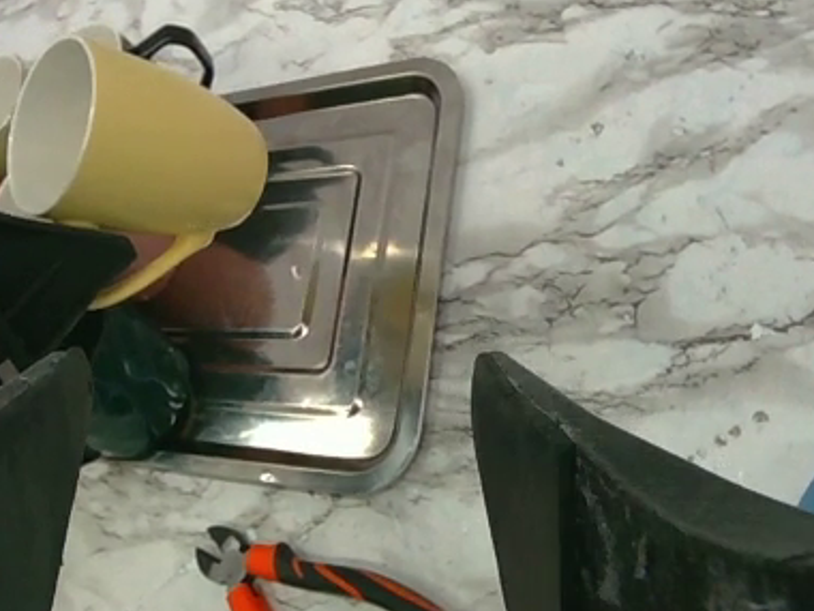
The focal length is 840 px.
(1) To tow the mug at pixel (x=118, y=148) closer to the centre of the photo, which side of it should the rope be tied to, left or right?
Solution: right
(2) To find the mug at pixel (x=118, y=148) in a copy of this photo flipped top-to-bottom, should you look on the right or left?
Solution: left
